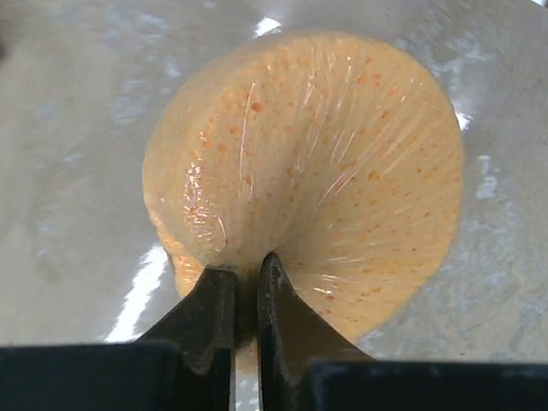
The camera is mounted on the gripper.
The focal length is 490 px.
<question>Distance of pixel (316, 46) from the lens? A rough figure will do.</question>
<answer>0.13 m</answer>
<question>Distance of pixel (146, 8) from the lens? A rough figure will do.</question>
<answer>0.21 m</answer>
<question>Distance of pixel (381, 333) from the lens? A rough figure will do.</question>
<answer>0.23 m</answer>
<question>Distance of pixel (505, 212) from the lens? A rough figure will do.</question>
<answer>0.21 m</answer>
<question>Distance of pixel (236, 121) from the lens? A rough figure will do.</question>
<answer>0.13 m</answer>
<question>Distance of pixel (369, 51) from the lens? A rough figure will do.</question>
<answer>0.13 m</answer>
<question>What's the depth to pixel (454, 342)? A rough figure will do.</question>
<answer>0.22 m</answer>
